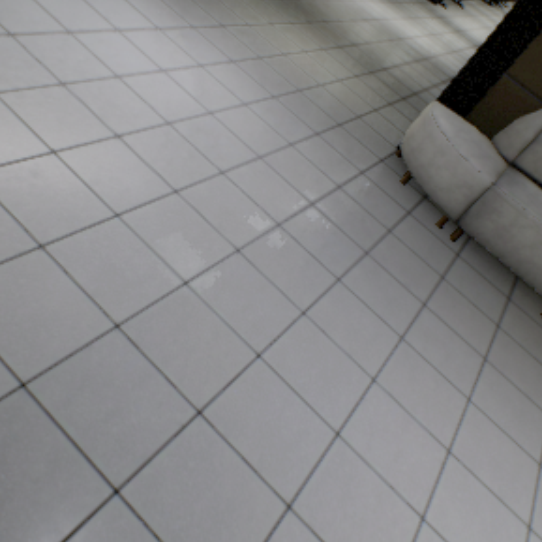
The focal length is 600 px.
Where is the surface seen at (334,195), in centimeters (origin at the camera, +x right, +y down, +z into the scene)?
(46, -57, 443)

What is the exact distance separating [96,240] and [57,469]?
1.14 meters

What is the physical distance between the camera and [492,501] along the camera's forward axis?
309cm

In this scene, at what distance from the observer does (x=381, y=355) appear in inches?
134

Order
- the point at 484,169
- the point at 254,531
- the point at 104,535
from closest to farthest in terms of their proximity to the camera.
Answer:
the point at 104,535, the point at 254,531, the point at 484,169

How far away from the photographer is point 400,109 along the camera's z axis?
6.71 m

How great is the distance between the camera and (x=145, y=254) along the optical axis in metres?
2.93

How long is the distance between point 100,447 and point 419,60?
816 cm

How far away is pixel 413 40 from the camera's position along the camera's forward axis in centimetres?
964

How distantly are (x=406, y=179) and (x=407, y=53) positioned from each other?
4397 mm

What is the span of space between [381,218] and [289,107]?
1.32 metres

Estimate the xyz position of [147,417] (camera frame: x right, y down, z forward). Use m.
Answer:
(-0.48, 0.56, 2.33)

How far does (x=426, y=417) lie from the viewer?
3.26m

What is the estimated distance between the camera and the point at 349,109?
5.86m

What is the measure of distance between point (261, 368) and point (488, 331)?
2.10 meters

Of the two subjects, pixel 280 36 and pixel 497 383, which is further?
pixel 280 36

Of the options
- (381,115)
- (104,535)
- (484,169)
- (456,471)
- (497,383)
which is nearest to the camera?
(104,535)

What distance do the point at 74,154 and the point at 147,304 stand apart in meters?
1.02

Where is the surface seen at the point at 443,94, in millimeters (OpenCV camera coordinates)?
(1527, -1597, 5384)

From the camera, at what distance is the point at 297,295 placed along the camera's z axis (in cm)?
337

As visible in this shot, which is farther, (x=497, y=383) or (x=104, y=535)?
(x=497, y=383)

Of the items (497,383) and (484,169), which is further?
(484,169)

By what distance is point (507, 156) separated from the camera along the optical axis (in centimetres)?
510
